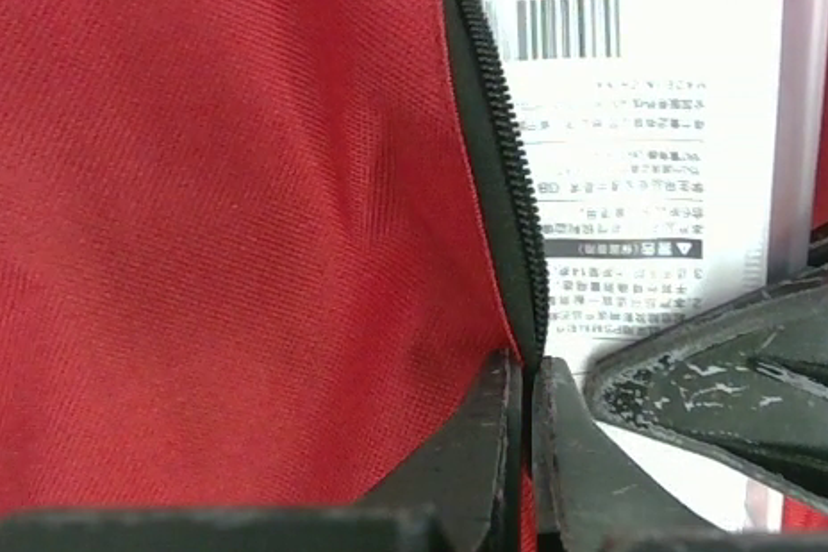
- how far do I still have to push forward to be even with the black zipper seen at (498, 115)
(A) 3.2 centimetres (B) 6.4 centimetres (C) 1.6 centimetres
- A
